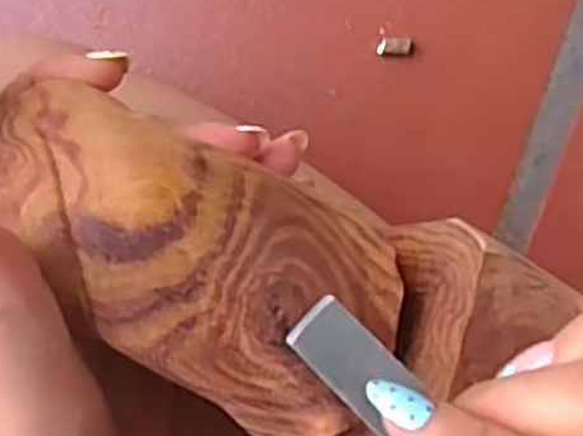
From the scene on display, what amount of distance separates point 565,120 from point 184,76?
19.0 centimetres

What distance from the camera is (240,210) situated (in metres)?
0.188

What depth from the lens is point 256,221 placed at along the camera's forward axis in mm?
190

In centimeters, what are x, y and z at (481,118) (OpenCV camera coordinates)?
(9.3, -4.9, 39.4)

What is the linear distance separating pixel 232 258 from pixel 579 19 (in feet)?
0.920

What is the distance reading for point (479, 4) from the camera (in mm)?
393

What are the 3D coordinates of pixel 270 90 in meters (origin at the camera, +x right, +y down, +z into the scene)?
(-0.011, -0.064, 0.397)

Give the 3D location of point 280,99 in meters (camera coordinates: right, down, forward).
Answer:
(-0.006, -0.060, 0.397)

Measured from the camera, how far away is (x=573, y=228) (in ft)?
1.290

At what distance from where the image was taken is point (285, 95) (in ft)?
1.301

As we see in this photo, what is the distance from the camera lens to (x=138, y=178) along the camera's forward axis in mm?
177

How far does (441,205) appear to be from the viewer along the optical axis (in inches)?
15.65

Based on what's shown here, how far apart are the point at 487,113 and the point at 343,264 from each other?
21.2 centimetres

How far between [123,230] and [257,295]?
1.41 inches

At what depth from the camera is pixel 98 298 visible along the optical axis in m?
0.178

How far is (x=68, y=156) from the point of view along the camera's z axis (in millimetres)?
178
